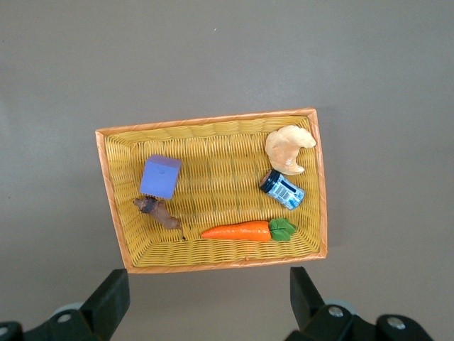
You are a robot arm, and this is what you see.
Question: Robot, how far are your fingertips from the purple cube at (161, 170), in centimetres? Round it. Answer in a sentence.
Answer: Measured from the fingertips, the purple cube at (161, 170) is 35 centimetres away.

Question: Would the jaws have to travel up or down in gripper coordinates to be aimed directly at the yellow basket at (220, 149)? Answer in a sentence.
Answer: To aim directly at the yellow basket at (220, 149), the end effector must shift, in its own frame, up.

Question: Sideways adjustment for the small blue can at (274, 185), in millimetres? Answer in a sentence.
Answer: To line the gripper up with the small blue can at (274, 185), it needs to move 101 millimetres right.

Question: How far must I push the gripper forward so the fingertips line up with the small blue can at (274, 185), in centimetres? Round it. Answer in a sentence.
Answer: Along the gripper's pointing direction, the small blue can at (274, 185) lies ahead of the fingertips by 35 centimetres.

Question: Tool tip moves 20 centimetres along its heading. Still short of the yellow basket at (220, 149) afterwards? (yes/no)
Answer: yes

